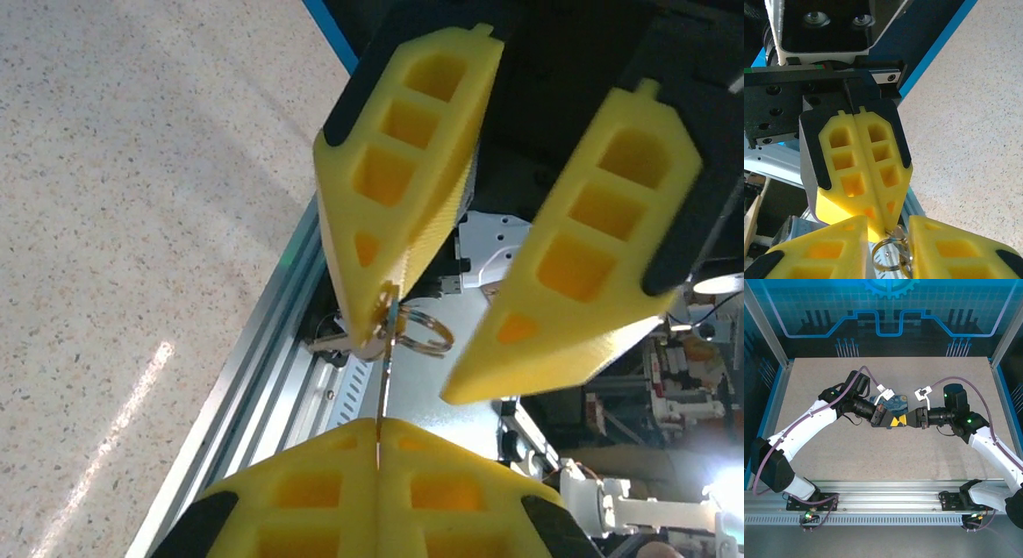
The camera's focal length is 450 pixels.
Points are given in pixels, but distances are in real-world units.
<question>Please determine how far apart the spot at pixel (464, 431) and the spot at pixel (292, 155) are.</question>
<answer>19.1 inches.</answer>
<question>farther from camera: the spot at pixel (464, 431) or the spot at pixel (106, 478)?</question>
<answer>The spot at pixel (464, 431).</answer>
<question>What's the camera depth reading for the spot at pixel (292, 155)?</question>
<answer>19.0 inches.</answer>
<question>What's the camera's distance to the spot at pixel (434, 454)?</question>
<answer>2.9 inches.</answer>
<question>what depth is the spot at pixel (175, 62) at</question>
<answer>15.1 inches.</answer>
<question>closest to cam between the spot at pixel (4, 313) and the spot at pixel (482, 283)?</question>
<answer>The spot at pixel (4, 313).</answer>
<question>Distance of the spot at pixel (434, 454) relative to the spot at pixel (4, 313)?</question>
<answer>11.4 inches.</answer>
